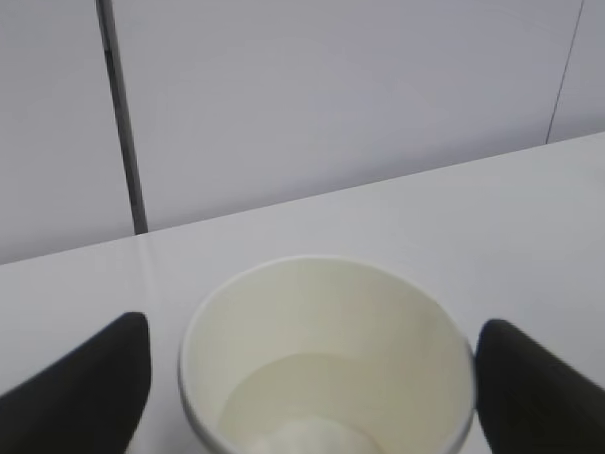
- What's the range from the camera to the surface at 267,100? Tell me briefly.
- Maybe 13.1 inches.
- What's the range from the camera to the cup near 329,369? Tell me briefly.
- Maybe 7.2 inches.
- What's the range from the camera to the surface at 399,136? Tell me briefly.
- Maybe 16.0 inches.
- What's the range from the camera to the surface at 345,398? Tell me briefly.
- Maybe 7.5 inches.
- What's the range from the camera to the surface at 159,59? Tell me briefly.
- Maybe 11.4 inches.
